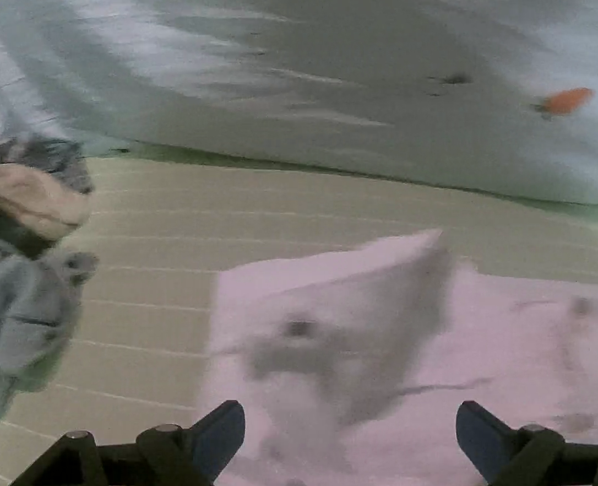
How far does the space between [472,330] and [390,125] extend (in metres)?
0.237

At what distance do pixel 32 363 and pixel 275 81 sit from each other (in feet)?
1.176

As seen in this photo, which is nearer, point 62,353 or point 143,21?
point 62,353

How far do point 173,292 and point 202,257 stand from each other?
48 millimetres

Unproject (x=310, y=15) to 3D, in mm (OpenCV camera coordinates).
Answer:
(5, -221, 352)

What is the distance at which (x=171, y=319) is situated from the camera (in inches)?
12.62

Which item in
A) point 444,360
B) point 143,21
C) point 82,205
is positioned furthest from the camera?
point 82,205

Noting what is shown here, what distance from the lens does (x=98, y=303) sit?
0.336 metres

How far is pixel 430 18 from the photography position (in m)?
0.321

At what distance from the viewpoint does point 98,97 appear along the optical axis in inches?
19.12

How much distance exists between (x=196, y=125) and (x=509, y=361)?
1.380 ft

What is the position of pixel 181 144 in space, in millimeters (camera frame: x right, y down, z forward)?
(-154, -130, 509)

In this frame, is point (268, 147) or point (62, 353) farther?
point (268, 147)

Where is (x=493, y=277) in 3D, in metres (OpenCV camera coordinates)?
(0.171, 0.027, 0.331)

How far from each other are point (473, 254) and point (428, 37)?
0.215m

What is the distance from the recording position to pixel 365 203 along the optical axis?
433 millimetres

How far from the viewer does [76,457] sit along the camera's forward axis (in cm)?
7.4

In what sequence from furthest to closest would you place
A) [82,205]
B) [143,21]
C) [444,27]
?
[82,205] → [143,21] → [444,27]

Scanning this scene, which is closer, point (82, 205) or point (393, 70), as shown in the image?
point (393, 70)

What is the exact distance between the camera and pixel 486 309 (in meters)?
0.298

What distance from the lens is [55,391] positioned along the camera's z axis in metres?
0.266

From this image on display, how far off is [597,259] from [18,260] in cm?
57.1

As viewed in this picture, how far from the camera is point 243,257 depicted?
37.5 cm
